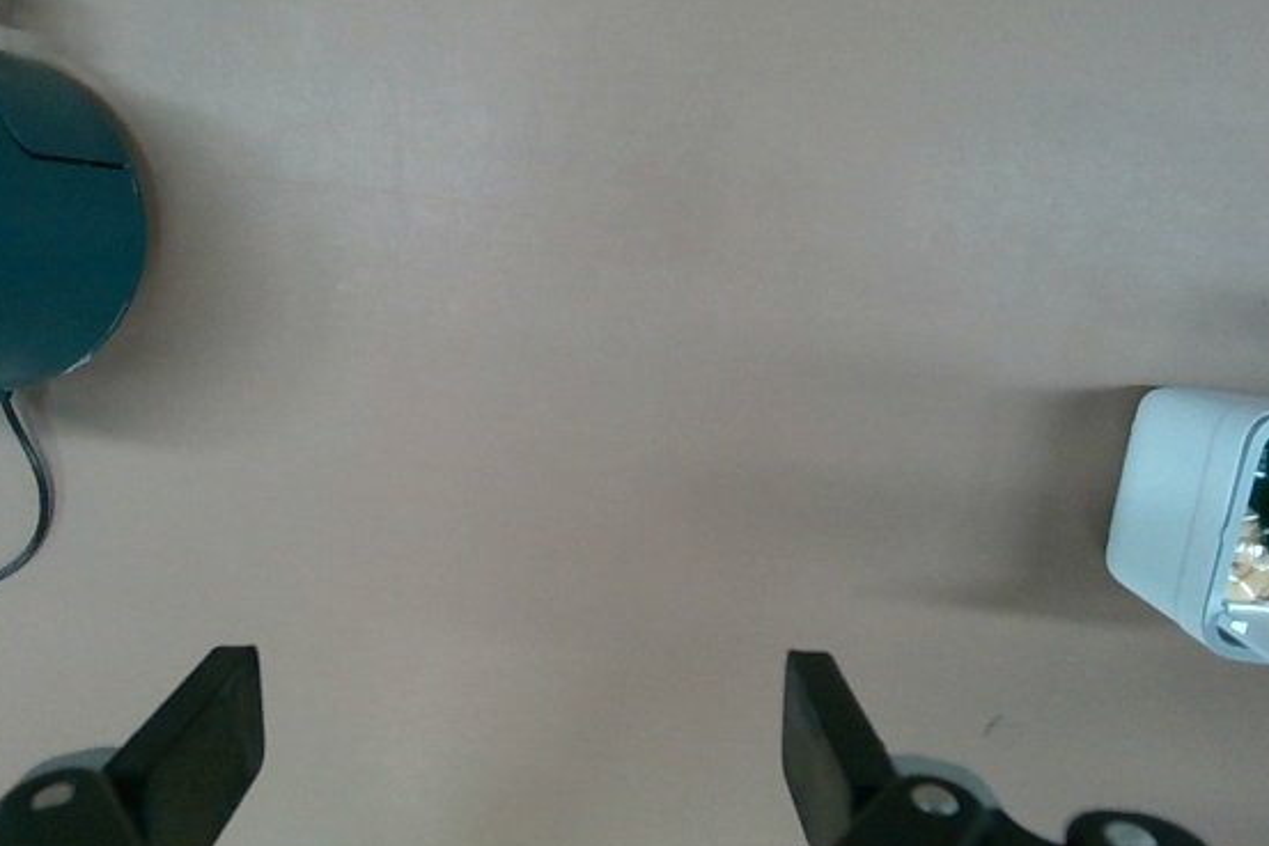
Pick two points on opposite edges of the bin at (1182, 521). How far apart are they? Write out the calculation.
Actual size ≈ 15.6 cm
Opposite edges: (1204, 390), (1204, 645)
Size in the image = 645 - 390 = 255 px
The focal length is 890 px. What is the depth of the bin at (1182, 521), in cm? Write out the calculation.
Distance from the camera = focal length · actual size / size in the image = 890 · 15.6 / 255 = 54.4 cm
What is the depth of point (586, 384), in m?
0.63
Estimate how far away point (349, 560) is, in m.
0.66
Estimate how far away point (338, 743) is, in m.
0.68
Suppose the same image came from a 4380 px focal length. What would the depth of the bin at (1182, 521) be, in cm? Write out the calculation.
Distance from the camera = focal length · actual size / size in the image = 4380 · 15.6 / 255 = 268.0 cm
